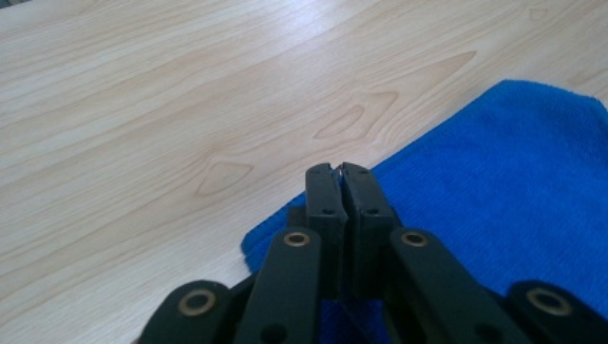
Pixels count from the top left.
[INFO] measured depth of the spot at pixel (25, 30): 19.6 centimeters
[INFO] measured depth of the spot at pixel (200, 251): 14.2 centimeters
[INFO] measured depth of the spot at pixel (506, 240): 14.4 centimeters
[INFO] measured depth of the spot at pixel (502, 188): 16.1 centimeters
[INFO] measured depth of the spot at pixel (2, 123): 16.6 centimeters
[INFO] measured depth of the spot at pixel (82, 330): 12.5 centimeters
